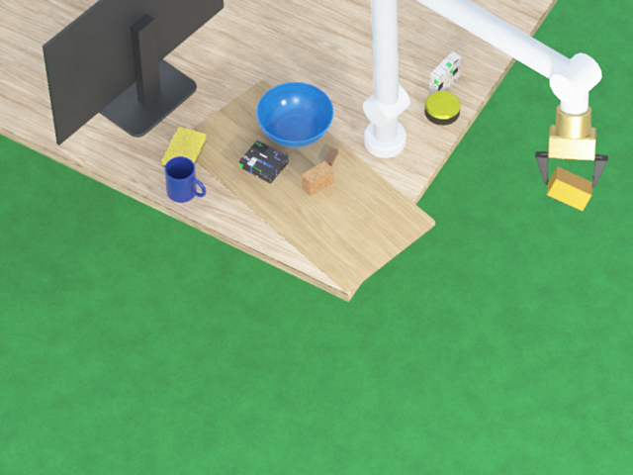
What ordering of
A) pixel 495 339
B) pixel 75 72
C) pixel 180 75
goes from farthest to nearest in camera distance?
pixel 495 339, pixel 180 75, pixel 75 72

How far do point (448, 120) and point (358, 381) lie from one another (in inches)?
33.91

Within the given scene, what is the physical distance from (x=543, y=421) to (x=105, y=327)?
46.58 inches

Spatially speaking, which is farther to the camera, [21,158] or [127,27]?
[21,158]

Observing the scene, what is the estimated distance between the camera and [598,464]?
18.738ft

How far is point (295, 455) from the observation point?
225.38 inches

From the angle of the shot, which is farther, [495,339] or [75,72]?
[495,339]

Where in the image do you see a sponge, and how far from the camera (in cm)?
(185, 144), 528.2 cm

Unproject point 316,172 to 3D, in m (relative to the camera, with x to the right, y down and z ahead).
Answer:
(0.001, -0.150, 5.202)

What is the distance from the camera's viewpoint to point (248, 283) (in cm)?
603.6

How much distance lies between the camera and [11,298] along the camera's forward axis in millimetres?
6006

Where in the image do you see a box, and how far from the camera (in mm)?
[263, 161], 5250 mm

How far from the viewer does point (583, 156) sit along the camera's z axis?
4.794m

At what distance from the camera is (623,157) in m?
6.288

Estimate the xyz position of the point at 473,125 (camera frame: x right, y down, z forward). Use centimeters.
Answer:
(44.5, -31.8, 635.6)

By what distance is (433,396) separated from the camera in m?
5.829

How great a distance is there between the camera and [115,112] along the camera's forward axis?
17.595 feet

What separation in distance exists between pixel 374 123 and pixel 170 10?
55.0 centimetres

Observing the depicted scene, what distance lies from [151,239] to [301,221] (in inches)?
40.26
